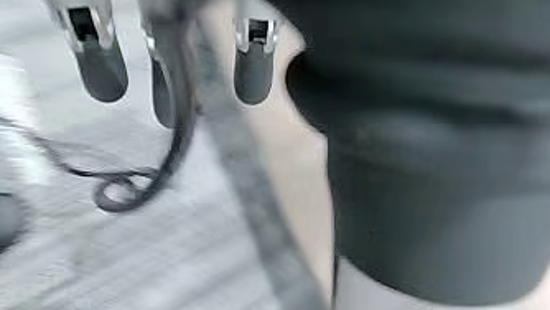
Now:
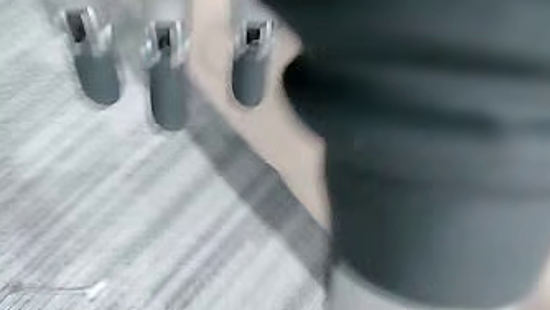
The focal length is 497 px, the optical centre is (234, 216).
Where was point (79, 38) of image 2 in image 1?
on the gripper
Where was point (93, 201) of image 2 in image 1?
[140, 257]
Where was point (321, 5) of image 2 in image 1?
on the gripper
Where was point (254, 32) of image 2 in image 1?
on the gripper
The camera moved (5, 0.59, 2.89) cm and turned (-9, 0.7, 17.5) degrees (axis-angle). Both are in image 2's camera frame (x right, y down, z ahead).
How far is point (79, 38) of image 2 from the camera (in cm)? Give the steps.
In image 1: it moves with the camera, so can't triangulate
Depth: about 14.7 cm
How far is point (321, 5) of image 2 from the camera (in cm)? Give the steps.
In image 1: it moves with the camera, so can't triangulate
Depth: about 5.6 cm
